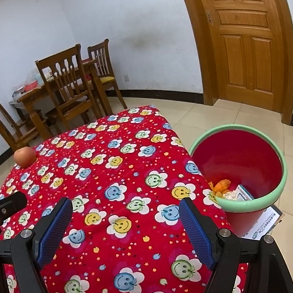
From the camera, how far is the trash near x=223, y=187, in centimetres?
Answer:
Approximately 48.3 cm.
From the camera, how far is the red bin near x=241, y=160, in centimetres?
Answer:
Approximately 42.3 cm.
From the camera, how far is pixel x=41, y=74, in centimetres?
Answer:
Approximately 95.3 cm.
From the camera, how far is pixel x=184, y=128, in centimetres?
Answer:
Approximately 142.6 cm.
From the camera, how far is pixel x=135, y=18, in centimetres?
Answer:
Approximately 147.6 cm.
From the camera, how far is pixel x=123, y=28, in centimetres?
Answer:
Approximately 166.2 cm.
